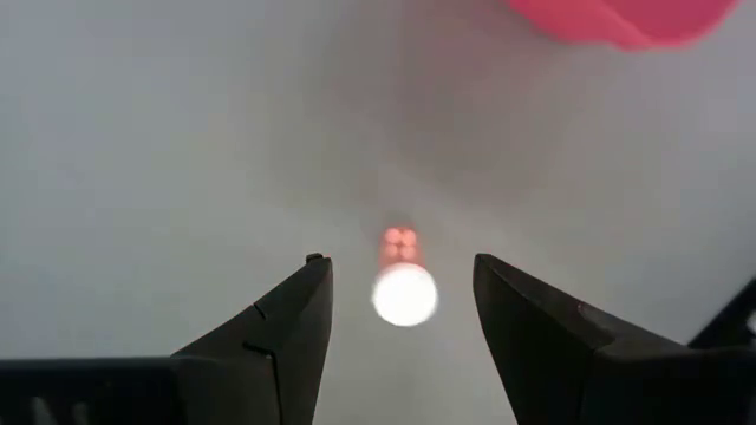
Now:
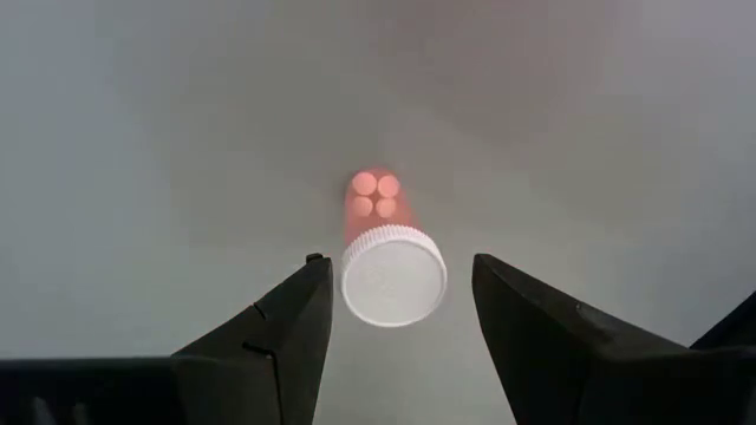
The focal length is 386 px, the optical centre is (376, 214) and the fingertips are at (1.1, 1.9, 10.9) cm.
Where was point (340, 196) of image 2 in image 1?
[375, 243]
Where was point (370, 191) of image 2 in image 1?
[396, 241]
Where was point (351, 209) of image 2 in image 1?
[382, 252]
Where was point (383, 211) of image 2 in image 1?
[405, 254]
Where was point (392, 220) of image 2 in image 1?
[411, 260]
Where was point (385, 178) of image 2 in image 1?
[407, 233]
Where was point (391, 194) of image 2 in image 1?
[411, 243]
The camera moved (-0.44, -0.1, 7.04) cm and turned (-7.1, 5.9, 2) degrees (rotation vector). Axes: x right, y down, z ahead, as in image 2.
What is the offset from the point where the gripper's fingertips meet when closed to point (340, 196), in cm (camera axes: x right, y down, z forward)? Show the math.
Same point in image 1: (375, 243)
Lens distortion: small
Corrected for the turn = (375, 243) rotated by (7.1, -5.9, -2) degrees = (335, 196)
Shift in x = 335 - 340 = -5 px, too small to triangulate
Depth by eye ≈ 14.8 cm
Right of the camera = (x - centre x) · depth / focal length = (340 - 376) · 14.8 / 386 = -1.4 cm
Down from the camera = (y - centre y) · depth / focal length = (196 - 214) · 14.8 / 386 = -0.7 cm
From the fingertips = (right, down, depth) - fingertips = (-1.4, -0.7, 14.8) - (1.1, 1.9, 10.9) = (-2.5, -2.6, 3.9) cm
Between the fingers? no
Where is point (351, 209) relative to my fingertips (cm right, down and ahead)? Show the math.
Same point in image 1: (382, 252)
Lens distortion: small
Corrected for the turn = (382, 252) rotated by (7.1, -5.9, -2) degrees = (343, 205)
Shift in x = 343 - 351 = -8 px, too small to triangulate
Depth by eye ≈ 13.6 cm
Right of the camera = (x - centre x) · depth / focal length = (351 - 376) · 13.6 / 386 = -0.9 cm
Down from the camera = (y - centre y) · depth / focal length = (209 - 214) · 13.6 / 386 = -0.2 cm
From the fingertips = (right, down, depth) - fingertips = (-0.9, -0.2, 13.6) - (1.1, 1.9, 10.9) = (-2.0, -2.1, 2.7) cm
Between the fingers? no
